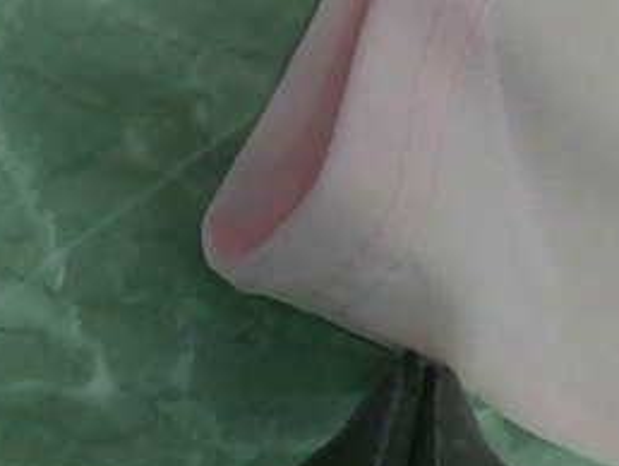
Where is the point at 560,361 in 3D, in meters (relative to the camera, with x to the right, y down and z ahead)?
(0.043, 0.022, 0.155)

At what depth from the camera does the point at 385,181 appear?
5.26 inches

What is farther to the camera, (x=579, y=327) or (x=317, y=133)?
(x=579, y=327)

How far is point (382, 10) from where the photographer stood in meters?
0.127

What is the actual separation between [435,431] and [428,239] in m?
0.038

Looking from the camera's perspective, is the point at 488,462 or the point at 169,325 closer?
the point at 488,462

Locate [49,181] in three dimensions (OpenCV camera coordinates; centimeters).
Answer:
(-3.4, -0.7, 13.1)

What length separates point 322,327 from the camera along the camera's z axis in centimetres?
14.7

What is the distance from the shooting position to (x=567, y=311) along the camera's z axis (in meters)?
0.152

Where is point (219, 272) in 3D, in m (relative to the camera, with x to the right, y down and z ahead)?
(-0.012, 0.006, 0.137)

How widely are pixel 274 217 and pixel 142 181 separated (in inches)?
0.72

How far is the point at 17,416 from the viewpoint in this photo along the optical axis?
14.3cm

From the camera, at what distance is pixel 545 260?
148 mm

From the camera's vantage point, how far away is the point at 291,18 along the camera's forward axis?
128 mm

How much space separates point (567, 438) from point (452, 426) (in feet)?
0.194

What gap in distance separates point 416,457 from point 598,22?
2.80 inches

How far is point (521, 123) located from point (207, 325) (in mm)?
56

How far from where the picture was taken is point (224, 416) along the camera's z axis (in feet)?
0.490

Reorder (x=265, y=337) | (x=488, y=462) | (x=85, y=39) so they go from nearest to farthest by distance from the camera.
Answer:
1. (x=488, y=462)
2. (x=85, y=39)
3. (x=265, y=337)

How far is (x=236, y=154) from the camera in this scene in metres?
0.134

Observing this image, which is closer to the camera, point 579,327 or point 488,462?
point 488,462

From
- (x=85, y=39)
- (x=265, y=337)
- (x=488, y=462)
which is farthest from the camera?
(x=265, y=337)

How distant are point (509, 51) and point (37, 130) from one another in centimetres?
6.5
